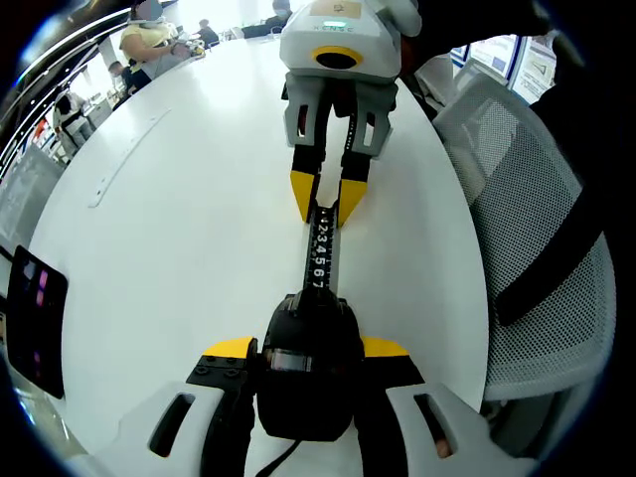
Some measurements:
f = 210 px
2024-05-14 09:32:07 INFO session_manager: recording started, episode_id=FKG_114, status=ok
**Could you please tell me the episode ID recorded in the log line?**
The episode ID in the log line is FKG_114.

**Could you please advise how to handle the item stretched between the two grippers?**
Please keep a steady hold on both ends and let the tape go back in slowly so that it doesn't snap back.

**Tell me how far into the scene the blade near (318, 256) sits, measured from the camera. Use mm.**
approx. 176 millimetres

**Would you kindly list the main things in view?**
Two grippers, tape measure, white table, mesh chair, dark-screened device, people

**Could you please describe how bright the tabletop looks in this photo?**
The tabletop is very brightly lit and looks washed out in places.

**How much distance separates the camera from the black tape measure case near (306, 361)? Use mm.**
approx. 71 millimetres

